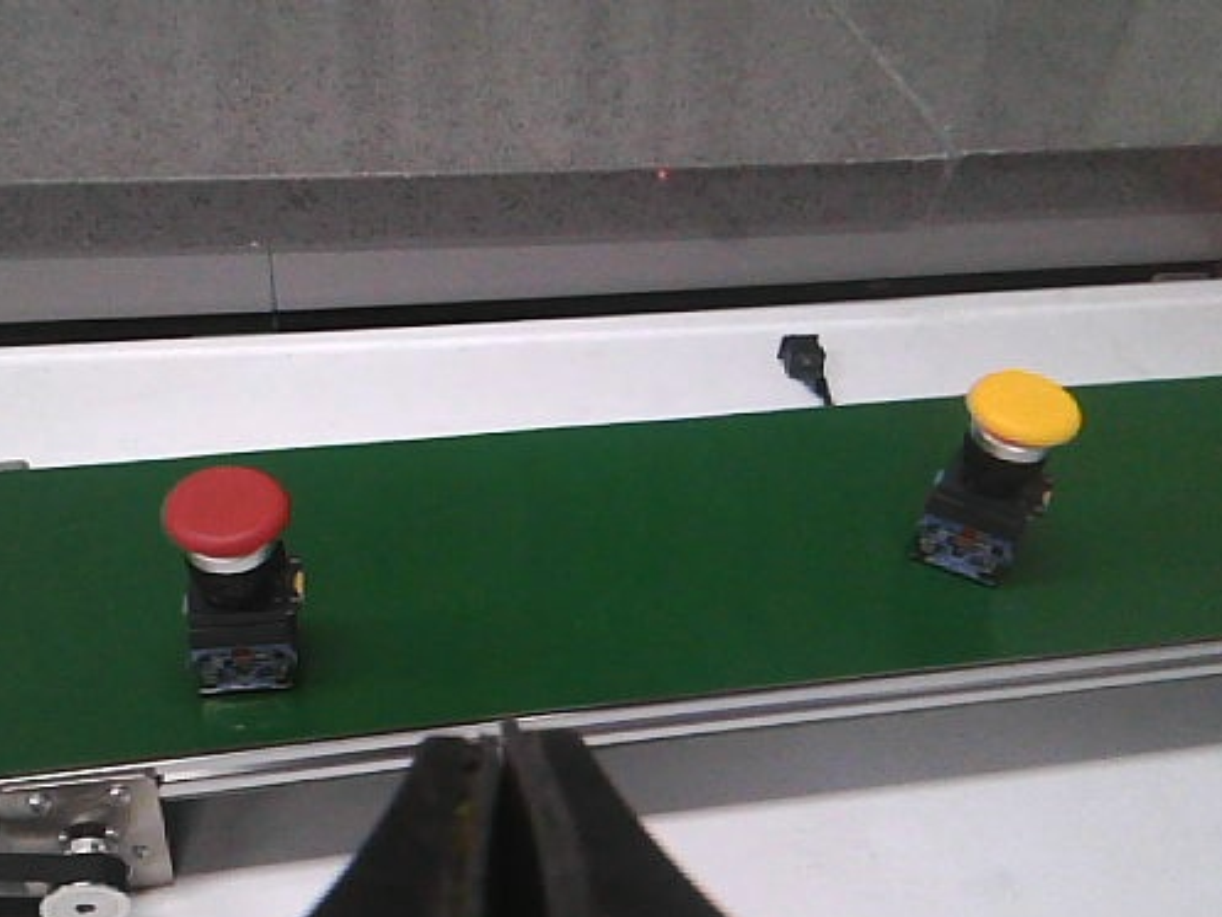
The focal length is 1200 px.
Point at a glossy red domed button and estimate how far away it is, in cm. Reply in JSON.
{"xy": [222, 510], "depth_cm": 37.2}
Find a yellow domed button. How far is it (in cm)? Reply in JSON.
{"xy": [1019, 406], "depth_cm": 42.0}
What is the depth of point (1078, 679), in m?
0.44
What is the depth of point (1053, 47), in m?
0.75
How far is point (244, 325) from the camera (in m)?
0.67
